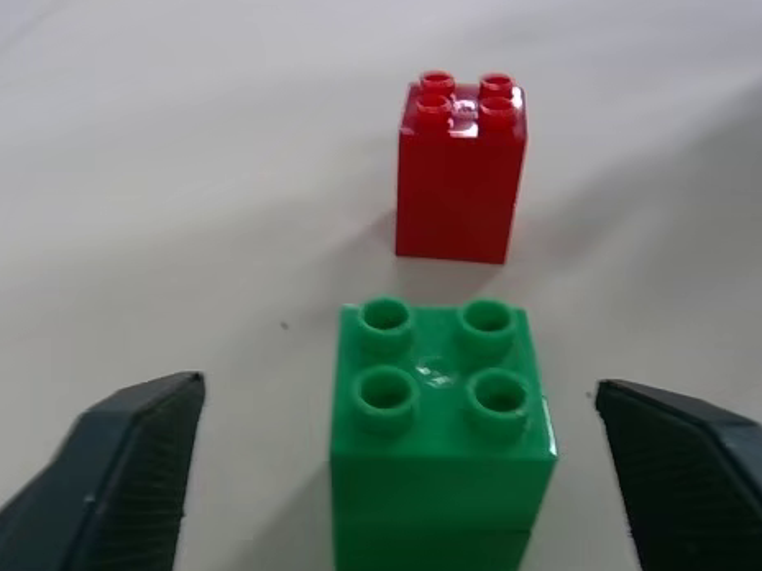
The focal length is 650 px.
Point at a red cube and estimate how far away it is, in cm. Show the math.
Location: (462, 135)
Endpoints: (456, 259), (465, 84)
Apparent size = √((465 - 456)² + (259 - 84)²) = 175 px
Actual size ≈ 4.8 cm
Distance from the camera = focal length × actual size / apparent size = 650 × 4.8 / 175 = 17.8 cm
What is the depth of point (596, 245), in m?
0.191
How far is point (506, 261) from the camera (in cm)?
18.8
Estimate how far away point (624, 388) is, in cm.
10.1
